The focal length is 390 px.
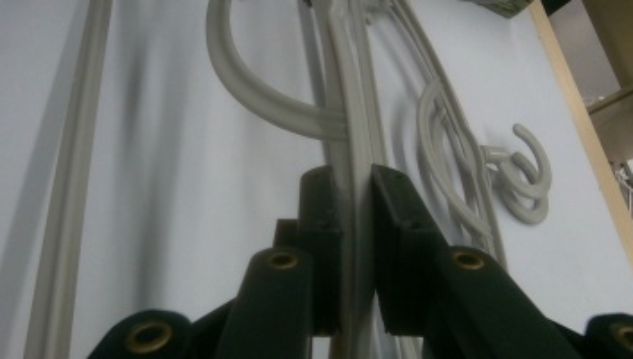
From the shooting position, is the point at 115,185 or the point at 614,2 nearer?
the point at 115,185

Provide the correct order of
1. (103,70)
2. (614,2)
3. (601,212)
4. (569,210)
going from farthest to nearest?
(614,2), (601,212), (569,210), (103,70)

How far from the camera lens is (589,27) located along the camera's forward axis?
196.3 centimetres

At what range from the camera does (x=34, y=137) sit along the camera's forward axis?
0.17m

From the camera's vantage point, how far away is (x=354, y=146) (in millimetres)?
98

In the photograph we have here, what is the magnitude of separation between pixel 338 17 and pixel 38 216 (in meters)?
0.14

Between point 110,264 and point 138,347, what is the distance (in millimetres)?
123

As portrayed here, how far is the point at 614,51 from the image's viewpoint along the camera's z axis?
1.59 m

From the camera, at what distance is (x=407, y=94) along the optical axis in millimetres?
300

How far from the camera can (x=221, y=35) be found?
0.368ft

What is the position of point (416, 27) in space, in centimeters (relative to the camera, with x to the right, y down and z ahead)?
(8.3, -12.5, 31.8)

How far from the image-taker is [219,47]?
0.11 m

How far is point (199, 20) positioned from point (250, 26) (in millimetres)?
33

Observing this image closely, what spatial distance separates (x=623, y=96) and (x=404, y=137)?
173.1 cm

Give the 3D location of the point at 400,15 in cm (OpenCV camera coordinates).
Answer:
(7.0, -13.7, 32.2)

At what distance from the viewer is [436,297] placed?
70 millimetres

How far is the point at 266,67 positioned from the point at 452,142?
153 millimetres

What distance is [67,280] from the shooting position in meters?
0.15

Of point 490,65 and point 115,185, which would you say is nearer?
point 115,185

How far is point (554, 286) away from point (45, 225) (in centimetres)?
32.6

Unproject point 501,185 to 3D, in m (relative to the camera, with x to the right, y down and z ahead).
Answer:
(0.141, 0.005, 0.297)

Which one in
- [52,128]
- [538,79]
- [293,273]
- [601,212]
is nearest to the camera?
[293,273]

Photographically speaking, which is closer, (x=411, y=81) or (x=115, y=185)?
(x=115, y=185)
